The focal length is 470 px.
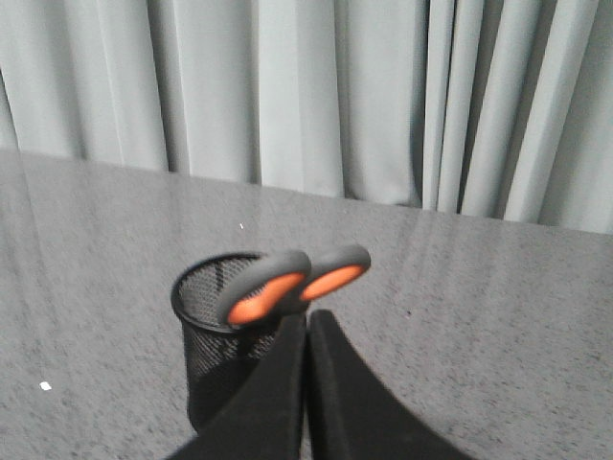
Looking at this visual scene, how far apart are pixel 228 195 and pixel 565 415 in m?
0.484

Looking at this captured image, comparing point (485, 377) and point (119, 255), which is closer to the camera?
point (485, 377)

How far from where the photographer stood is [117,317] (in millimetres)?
417

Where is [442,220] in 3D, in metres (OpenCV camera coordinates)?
(0.179, 0.001, 0.634)

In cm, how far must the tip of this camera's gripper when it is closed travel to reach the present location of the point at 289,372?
3.4

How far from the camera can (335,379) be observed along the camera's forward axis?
0.266 ft

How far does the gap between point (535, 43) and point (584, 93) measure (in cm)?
9.0

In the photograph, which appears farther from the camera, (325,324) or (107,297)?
(107,297)

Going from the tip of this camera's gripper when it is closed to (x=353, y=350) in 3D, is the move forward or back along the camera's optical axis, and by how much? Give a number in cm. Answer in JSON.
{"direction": "back", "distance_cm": 2.5}

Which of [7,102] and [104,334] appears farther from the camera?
[7,102]

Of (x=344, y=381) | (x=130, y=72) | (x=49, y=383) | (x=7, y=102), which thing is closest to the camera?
(x=344, y=381)

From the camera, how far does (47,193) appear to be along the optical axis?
653mm

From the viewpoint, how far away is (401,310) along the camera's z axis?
0.448 m

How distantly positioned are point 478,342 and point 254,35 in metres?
0.498

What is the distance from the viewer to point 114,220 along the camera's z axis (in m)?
0.588

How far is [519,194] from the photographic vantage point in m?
0.659

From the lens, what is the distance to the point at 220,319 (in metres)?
0.230

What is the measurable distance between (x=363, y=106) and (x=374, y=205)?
0.143m

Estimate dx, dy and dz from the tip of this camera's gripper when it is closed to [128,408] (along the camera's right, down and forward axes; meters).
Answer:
(-0.127, 0.099, 0.211)

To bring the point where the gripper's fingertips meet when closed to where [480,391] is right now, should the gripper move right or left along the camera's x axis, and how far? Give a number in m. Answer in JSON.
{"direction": "right", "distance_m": 0.129}

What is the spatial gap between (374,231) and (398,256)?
6.4 cm

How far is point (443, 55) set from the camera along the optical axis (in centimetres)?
60.5

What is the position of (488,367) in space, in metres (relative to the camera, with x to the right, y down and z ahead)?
(0.145, 0.120, 0.384)

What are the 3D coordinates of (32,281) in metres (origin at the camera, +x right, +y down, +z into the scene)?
(-0.271, 0.060, 0.461)

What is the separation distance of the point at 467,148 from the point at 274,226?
0.301m

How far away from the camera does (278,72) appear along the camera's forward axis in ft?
2.116

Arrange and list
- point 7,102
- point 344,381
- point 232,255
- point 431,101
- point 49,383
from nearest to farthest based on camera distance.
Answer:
1. point 344,381
2. point 232,255
3. point 49,383
4. point 431,101
5. point 7,102
